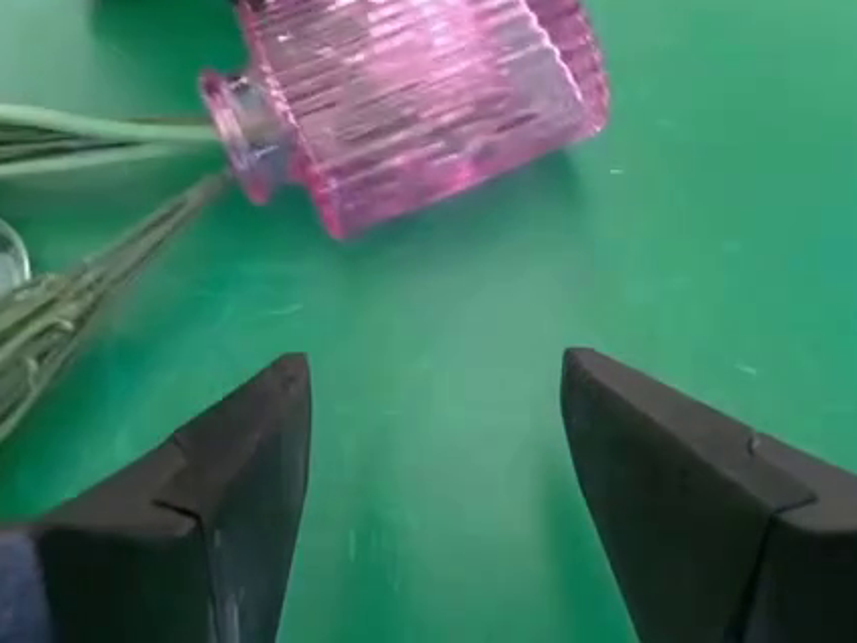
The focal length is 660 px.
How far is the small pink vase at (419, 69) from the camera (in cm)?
14.4
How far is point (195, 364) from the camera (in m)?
0.159
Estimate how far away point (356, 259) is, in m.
0.166
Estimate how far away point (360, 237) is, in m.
0.169
